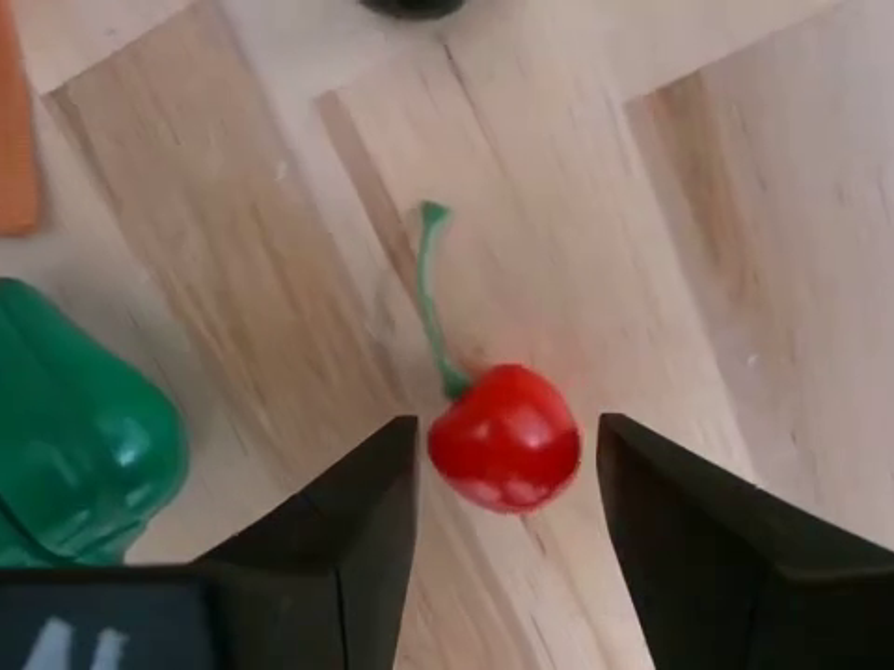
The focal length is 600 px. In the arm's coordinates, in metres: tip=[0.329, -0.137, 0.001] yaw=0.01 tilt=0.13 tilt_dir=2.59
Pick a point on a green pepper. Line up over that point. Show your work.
Green pepper: at (2, 428)
Spot straight below the gripper: (517, 437)
Offset right in the picture ≈ -0.074 m
Offset up in the picture ≈ 0.011 m
Picture right, in the arm's axes = (cos(yaw), sin(yaw)) = (cos(0.01), sin(0.01)) = (1.000, 0.010)
Picture up, in the arm's axes = (-sin(yaw), cos(yaw)) = (-0.010, 1.000)
Move = offset right × picture right + offset up × picture up = -0.074 × (1.000, 0.010) + 0.011 × (-0.010, 1.000) = (-0.074, 0.010) m
Target = tip + move = (0.329, -0.137) + (-0.074, 0.010) = (0.255, -0.127) m
Length of the move = √((-0.074)² + 0.010²) = 0.075 m
Lined up already (within 0.02 m)? 0.075 ≥ 0.02, so no
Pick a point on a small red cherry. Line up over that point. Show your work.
Small red cherry: at (501, 438)
Spot straight below the gripper: (517, 437)
Offset right in the picture ≈ -0.002 m
Offset up in the picture ≈ 0.002 m
Picture right, in the arm's axes = (cos(yaw), sin(yaw)) = (cos(0.01), sin(0.01)) = (1.000, 0.010)
Picture up, in the arm's axes = (-sin(yaw), cos(yaw)) = (-0.010, 1.000)
Move = offset right × picture right + offset up × picture up = -0.002 × (1.000, 0.010) + 0.002 × (-0.010, 1.000) = (-0.002, 0.002) m
Target = tip + move = (0.329, -0.137) + (-0.002, 0.002) = (0.327, -0.135) m
Length of the move = √((-0.002)² + 0.002²) = 0.003 m
Lined up already (within 0.02 m)? 0.003 < 0.02, so yes
